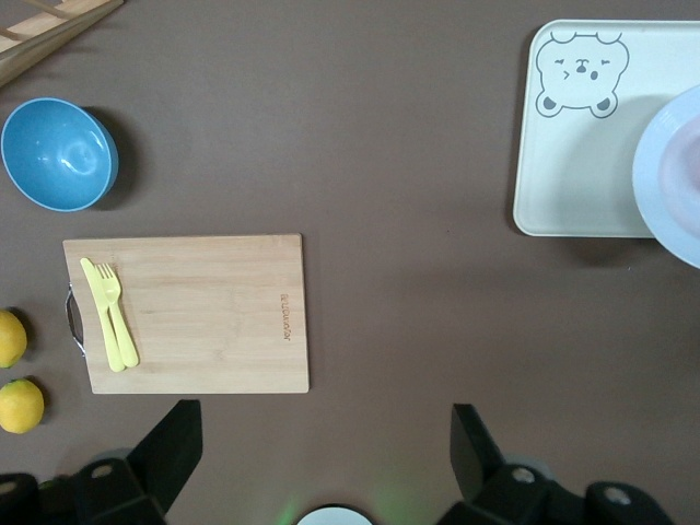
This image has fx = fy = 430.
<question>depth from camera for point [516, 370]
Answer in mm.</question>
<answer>roughly 631 mm</answer>
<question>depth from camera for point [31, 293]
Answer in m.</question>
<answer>roughly 0.612 m</answer>
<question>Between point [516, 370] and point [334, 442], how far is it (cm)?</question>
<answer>roughly 30.3 cm</answer>
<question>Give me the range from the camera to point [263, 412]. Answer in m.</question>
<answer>roughly 0.654 m</answer>
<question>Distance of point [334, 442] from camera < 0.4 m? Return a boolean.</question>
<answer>false</answer>
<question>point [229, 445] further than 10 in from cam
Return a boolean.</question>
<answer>true</answer>
